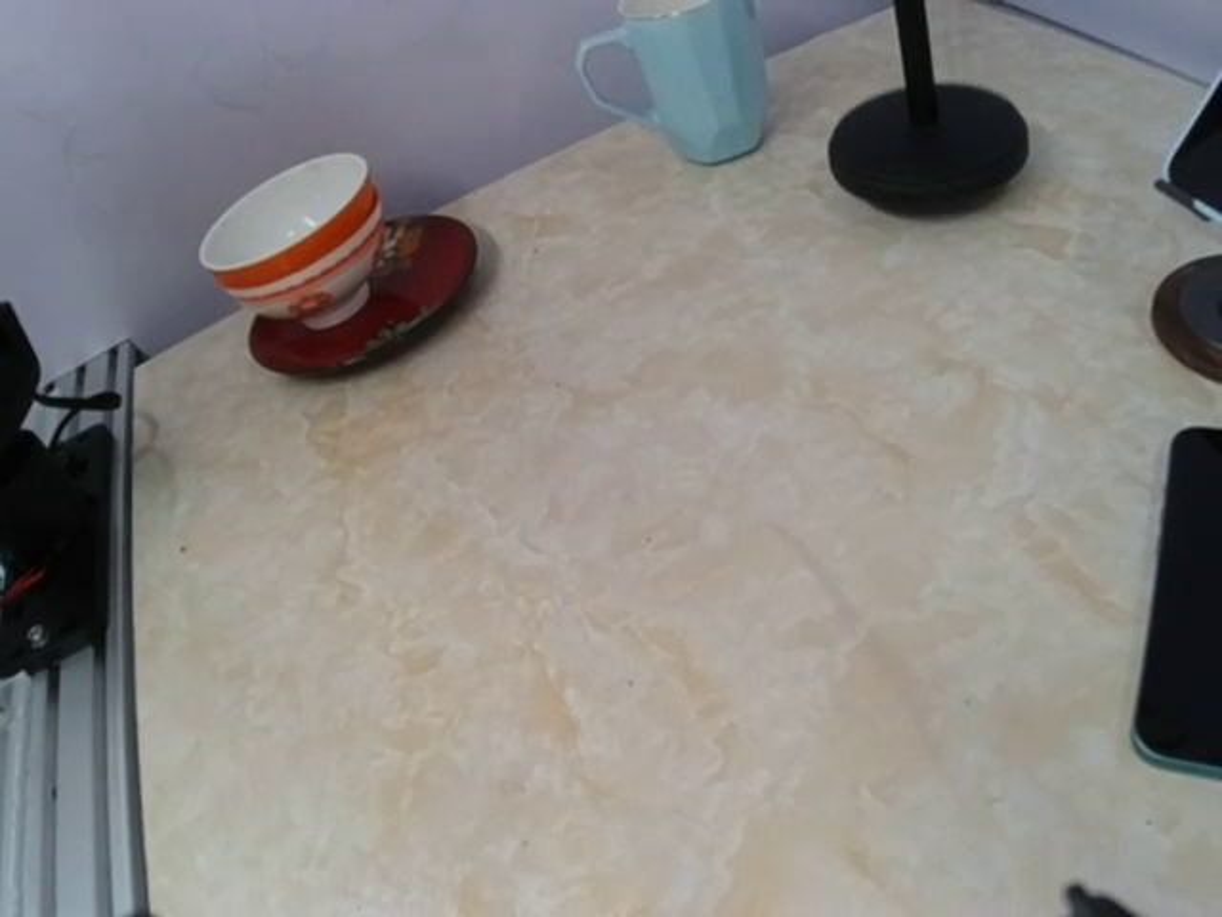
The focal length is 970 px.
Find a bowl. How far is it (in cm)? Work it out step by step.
Position in the image: (291, 249)
Edges: (225, 290), (381, 212)
Span in the image = sqrt((381 - 225)**2 + (290 - 212)**2) = 174 px
Physical span ~ 10.3 cm
Depth = focal length * physical span / span in the image = 970 * 10.3 / 174 = 57.4 cm
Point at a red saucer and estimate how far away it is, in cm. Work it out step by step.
Position in the image: (426, 258)
Edges: (280, 371), (470, 231)
Span in the image = sqrt((470 - 280)**2 + (371 - 231)**2) = 236 px
Physical span ~ 15.0 cm
Depth = focal length * physical span / span in the image = 970 * 15.0 / 236 = 61.7 cm
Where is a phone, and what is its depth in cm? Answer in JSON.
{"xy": [1177, 725], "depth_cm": 27.9}
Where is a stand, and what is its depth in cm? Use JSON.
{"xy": [927, 148], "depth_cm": 49.8}
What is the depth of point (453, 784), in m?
0.354
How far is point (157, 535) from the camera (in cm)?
52.0
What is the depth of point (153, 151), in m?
0.642
